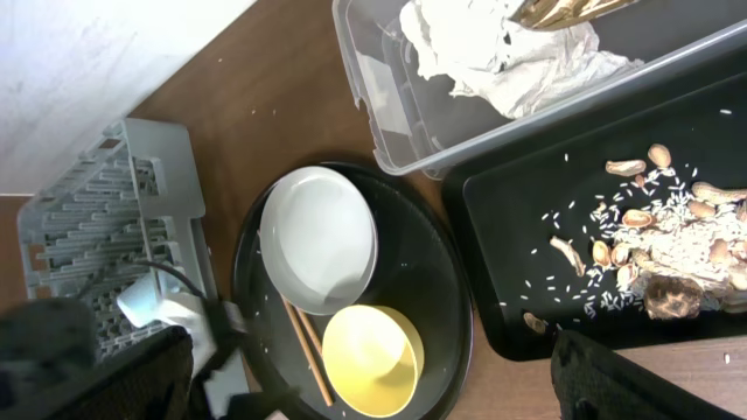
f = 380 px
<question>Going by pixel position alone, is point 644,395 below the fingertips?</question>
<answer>Yes.</answer>
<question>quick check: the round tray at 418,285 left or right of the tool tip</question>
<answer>Right, I think.</answer>
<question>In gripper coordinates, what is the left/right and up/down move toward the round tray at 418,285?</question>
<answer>Go 5.2 centimetres to the right and 18.2 centimetres down.</answer>
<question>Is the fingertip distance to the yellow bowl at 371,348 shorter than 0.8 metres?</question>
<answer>yes</answer>
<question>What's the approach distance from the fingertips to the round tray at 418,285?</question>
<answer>About 27.9 centimetres.</answer>
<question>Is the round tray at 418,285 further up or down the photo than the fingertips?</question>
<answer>In the photo, the round tray at 418,285 appears further up.</answer>
